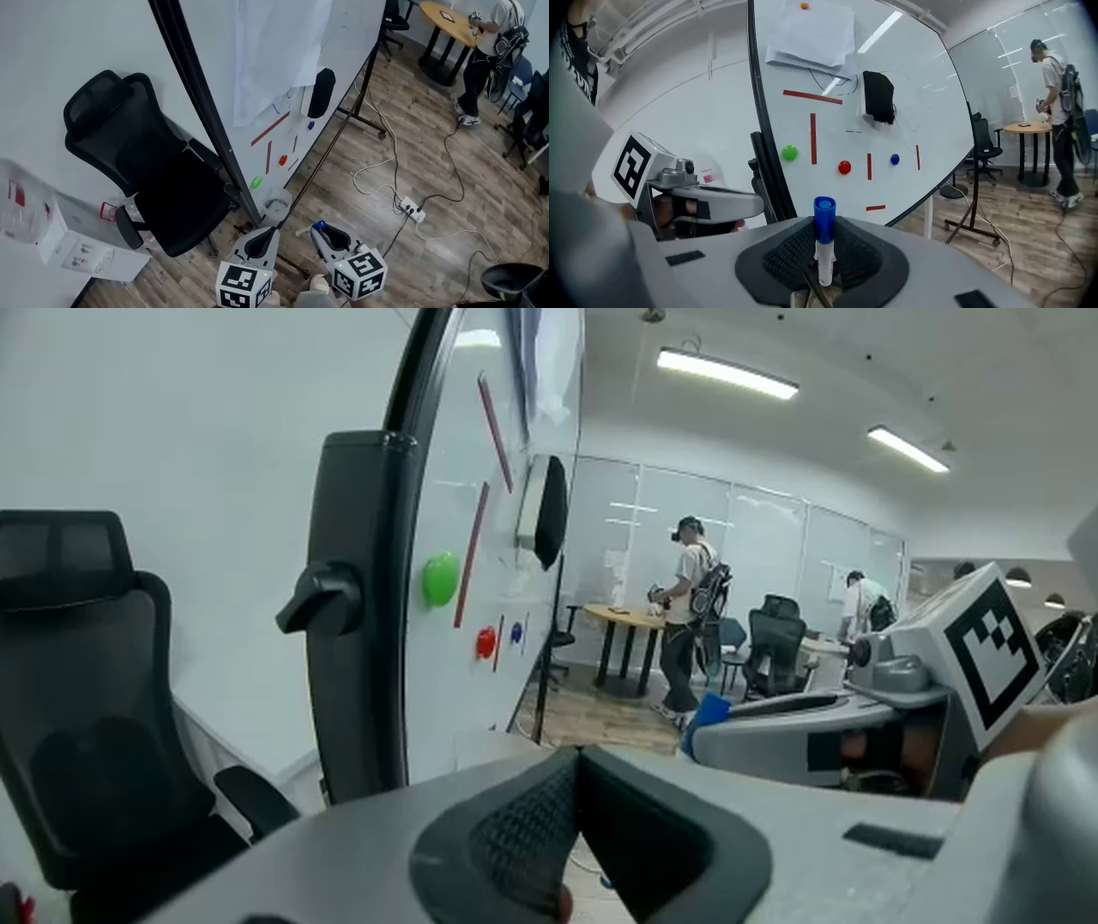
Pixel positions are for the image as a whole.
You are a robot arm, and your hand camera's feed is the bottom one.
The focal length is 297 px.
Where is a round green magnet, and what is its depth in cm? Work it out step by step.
Location: (441, 577)
Endpoints: (441, 553), (441, 605)
Size in the image = 605 - 553 = 52 px
Physical size ≈ 2.6 cm
Distance from the camera = focal length × physical size / size in the image = 297 × 2.6 / 52 = 14.9 cm
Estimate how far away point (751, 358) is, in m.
2.361
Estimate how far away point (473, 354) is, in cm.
13.4
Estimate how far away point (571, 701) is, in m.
2.477
